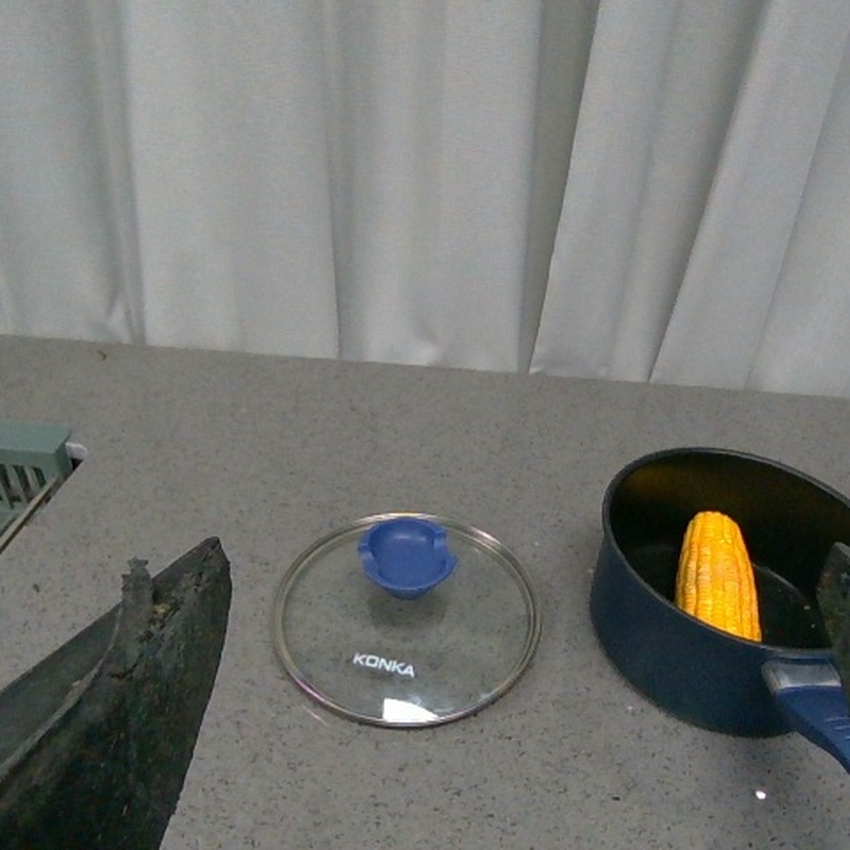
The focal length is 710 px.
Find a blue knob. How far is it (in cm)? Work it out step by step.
Position in the image: (406, 556)
Endpoints: (365, 572), (445, 542)
Span in the image = √((445 − 365)² + (572 − 542)²) = 85 px
Actual span ≈ 5.2 cm
Depth = focal length × actual span / span in the image = 710 × 5.2 / 85 = 43.4 cm
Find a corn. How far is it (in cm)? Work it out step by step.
Position in the image: (716, 574)
Endpoints: (677, 576), (753, 576)
Span in the image = 753 − 677 = 76 px
Actual span ≈ 4.5 cm
Depth = focal length × actual span / span in the image = 710 × 4.5 / 76 = 42.0 cm
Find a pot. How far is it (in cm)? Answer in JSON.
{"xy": [725, 682], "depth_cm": 36.7}
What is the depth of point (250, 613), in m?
0.449
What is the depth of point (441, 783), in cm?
36.2
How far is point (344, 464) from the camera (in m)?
0.586
